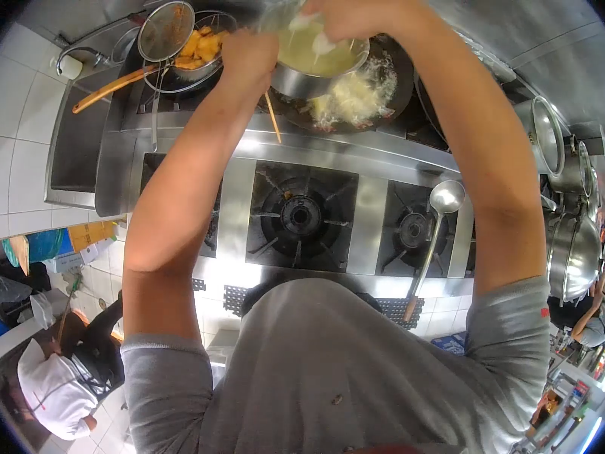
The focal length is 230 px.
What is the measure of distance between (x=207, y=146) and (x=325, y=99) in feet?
1.188

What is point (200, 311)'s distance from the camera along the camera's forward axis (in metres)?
1.523

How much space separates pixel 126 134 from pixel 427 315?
2.221m

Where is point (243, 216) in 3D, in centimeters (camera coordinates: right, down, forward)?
(-17.3, -3.0, 67.1)

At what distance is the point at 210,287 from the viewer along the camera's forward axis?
1.497 meters

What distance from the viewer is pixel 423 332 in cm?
167.9

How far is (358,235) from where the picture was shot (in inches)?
27.32

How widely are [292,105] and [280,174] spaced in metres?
0.226

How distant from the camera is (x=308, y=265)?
688 millimetres

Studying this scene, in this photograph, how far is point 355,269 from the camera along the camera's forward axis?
0.700 meters

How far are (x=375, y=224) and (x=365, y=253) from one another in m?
0.094

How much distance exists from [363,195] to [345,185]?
0.064 meters

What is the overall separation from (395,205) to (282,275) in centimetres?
41.4

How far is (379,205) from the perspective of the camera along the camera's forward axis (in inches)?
27.00

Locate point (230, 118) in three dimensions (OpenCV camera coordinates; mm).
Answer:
(-80, -119, 229)

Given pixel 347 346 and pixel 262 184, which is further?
pixel 262 184

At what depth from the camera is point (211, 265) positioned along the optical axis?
4.747ft

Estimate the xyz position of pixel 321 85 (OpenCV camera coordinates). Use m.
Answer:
(0.033, -0.255, 0.365)

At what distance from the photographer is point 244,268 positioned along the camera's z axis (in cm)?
151.2
